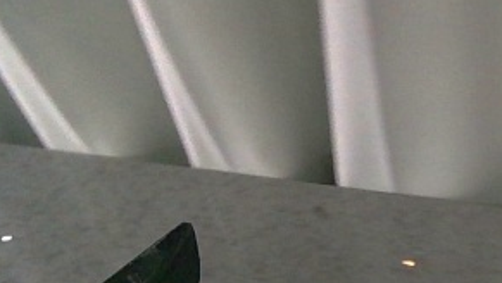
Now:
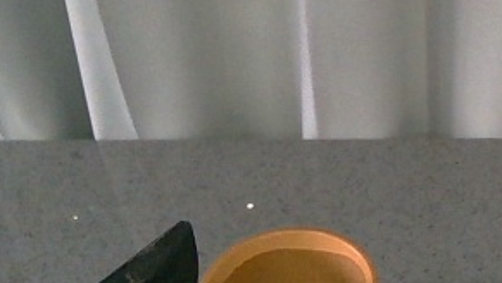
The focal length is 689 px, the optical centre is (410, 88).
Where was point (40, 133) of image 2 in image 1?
[273, 169]
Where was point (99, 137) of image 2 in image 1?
[344, 184]
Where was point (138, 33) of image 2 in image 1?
[418, 85]
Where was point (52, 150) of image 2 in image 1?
[291, 201]
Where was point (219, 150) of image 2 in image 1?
out of view
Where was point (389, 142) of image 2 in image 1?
out of view
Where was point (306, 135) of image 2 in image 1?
out of view
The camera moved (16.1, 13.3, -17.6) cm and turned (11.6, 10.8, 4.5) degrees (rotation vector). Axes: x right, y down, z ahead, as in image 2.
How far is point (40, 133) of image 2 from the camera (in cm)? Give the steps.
Match in image 1: (273, 169)
Lens distortion: small
Corrected for the turn = (273, 169) rotated by (-11.6, -10.8, -4.5) degrees = (134, 343)
Parallax in y = 343 − 133 = 210 px
Pixels from centre = 343 − 88 = 255 px
Depth = (focal length × move down − pixels from centre × move ahead) ÷ parallax = (689 × 13.3 − 255 × (-17.6)) ÷ 210 = (9163.7 − (-4488)) ÷ 210 = 13651.7 ÷ 210 = 65.0 cm
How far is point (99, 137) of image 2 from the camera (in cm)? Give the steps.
Match in image 1: (344, 184)
Lens distortion: small
Corrected for the turn = (344, 184) rotated by (-11.6, -10.8, -4.5) degrees = (216, 350)
Parallax in y = 350 − 137 = 213 px
Pixels from centre = 350 − 88 = 262 px
Depth = (focal length × move down − pixels from centre × move ahead) ÷ parallax = (689 × 13.3 − 262 × (-17.6)) ÷ 213 = (9163.7 − (-4611.2)) ÷ 213 = 13774.9 ÷ 213 = 64.7 cm
